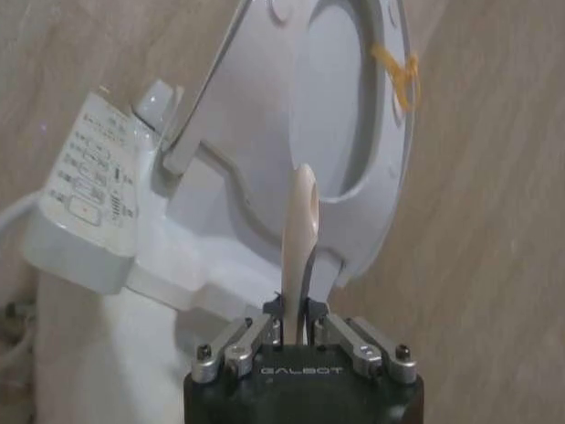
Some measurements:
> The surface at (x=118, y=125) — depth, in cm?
The depth is 39.7 cm.
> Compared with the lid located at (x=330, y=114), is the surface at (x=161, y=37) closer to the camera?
no
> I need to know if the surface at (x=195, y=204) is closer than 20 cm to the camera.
no
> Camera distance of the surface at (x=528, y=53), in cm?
Somewhere near 75.5 cm.
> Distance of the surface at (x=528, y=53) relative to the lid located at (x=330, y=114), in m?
It's about 0.626 m.
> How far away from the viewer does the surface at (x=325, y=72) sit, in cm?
The camera is 49.0 cm from the surface at (x=325, y=72).
